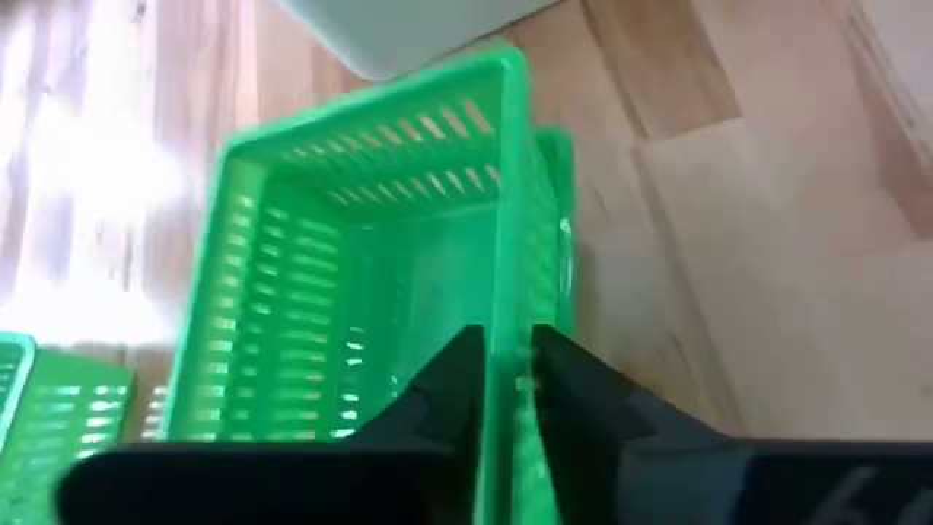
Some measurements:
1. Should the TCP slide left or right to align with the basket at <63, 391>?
left
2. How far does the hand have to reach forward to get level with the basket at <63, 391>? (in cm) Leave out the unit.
8.6
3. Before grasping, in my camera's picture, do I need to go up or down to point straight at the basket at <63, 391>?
down
